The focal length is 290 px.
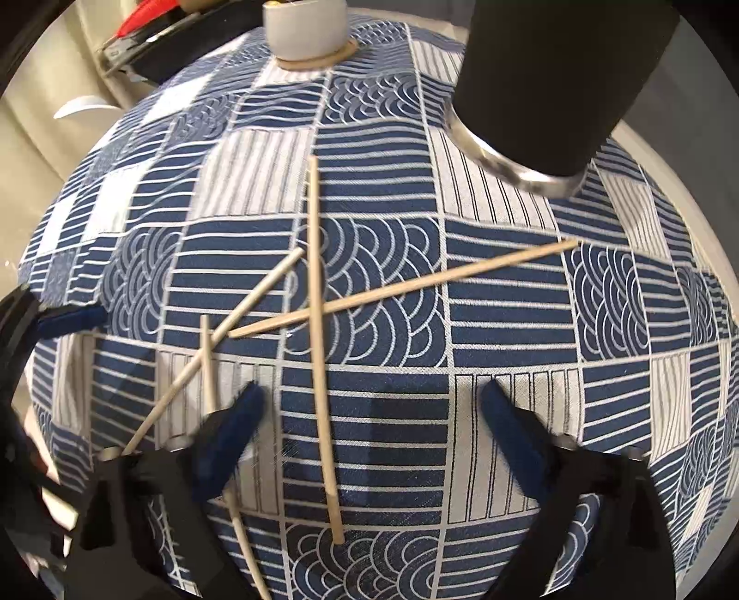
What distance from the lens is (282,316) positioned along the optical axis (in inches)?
4.88

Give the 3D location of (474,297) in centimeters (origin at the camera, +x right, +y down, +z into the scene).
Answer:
(4.9, -0.4, 12.7)

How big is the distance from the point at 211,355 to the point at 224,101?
0.222 m

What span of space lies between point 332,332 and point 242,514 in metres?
0.102

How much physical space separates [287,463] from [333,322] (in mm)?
67

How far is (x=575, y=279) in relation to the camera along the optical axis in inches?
5.07

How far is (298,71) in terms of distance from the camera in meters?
0.187

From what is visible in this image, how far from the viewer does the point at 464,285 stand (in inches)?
5.06

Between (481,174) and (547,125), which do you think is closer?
(547,125)

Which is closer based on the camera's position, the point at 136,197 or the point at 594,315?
the point at 594,315

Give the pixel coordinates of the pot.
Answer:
[304,33]

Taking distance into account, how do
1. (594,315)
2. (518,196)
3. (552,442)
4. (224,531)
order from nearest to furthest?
(552,442) < (224,531) < (594,315) < (518,196)

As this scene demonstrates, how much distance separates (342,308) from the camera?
125mm

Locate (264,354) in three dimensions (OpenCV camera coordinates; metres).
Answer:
(-0.047, 0.021, 0.121)

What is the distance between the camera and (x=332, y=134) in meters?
0.157

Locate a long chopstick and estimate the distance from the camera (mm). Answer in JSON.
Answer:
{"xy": [320, 369], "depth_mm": 117}

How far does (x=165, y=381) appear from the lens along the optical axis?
0.384ft

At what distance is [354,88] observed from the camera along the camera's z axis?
6.77 inches

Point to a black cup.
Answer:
(554, 83)

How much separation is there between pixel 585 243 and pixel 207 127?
287 millimetres
